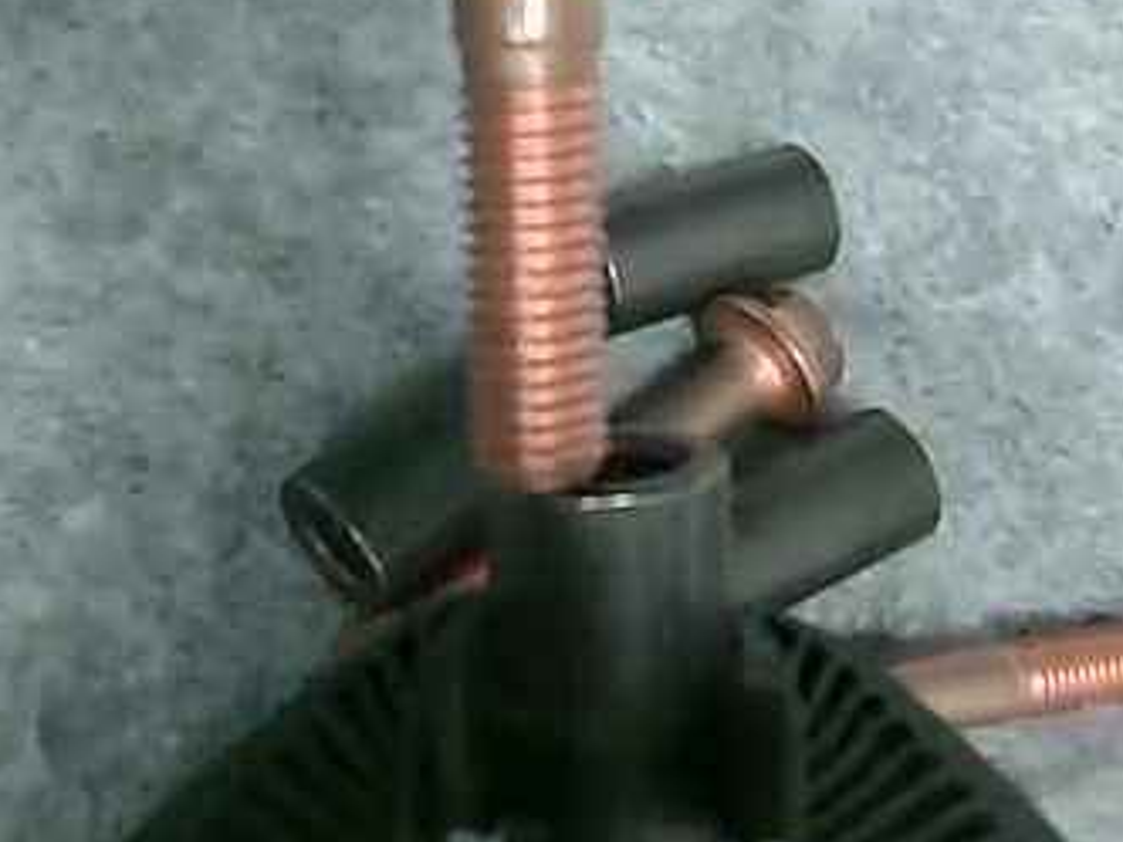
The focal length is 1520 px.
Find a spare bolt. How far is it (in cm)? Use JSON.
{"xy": [1053, 674], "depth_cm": 17.6}
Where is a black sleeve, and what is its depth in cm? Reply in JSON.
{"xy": [603, 640], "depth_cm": 11.3}
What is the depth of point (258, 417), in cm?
17.4
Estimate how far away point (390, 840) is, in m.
0.095
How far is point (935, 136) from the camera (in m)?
0.223
